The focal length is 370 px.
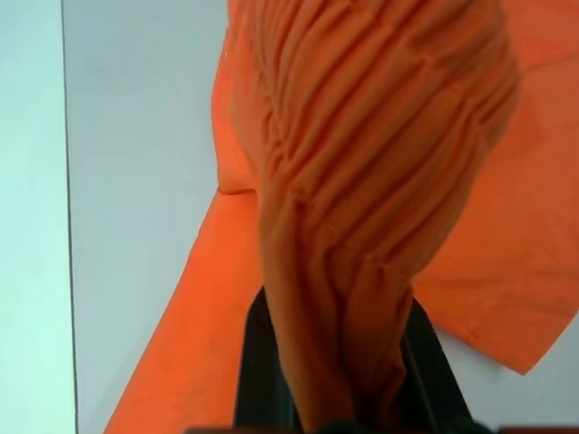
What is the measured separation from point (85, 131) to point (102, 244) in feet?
0.316

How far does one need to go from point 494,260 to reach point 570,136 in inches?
2.72

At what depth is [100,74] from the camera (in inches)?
11.58

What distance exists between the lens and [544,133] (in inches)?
6.63

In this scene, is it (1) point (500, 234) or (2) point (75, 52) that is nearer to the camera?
(1) point (500, 234)

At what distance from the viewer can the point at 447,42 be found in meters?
0.077

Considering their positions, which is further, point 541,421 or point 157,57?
point 157,57

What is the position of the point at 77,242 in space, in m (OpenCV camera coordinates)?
(-0.142, 0.017, 0.245)

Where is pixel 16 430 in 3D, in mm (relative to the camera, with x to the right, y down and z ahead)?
(-160, 126, 212)

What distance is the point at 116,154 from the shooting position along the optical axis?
0.262m

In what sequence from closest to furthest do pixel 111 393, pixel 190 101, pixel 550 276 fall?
pixel 550 276, pixel 111 393, pixel 190 101

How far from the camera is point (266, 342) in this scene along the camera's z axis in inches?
2.58

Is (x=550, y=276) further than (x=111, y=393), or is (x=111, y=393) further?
(x=111, y=393)

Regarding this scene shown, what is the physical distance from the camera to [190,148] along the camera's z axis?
24.7 centimetres

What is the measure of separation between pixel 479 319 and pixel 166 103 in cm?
23.7

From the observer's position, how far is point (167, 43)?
288 mm

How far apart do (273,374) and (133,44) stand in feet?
1.028

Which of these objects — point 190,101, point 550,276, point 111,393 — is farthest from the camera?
point 190,101

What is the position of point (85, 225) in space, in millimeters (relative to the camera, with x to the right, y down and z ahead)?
(-138, 6, 248)

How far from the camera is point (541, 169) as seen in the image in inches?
6.47

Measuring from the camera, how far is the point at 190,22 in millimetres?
290

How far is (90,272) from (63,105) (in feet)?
0.483

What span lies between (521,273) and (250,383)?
139mm
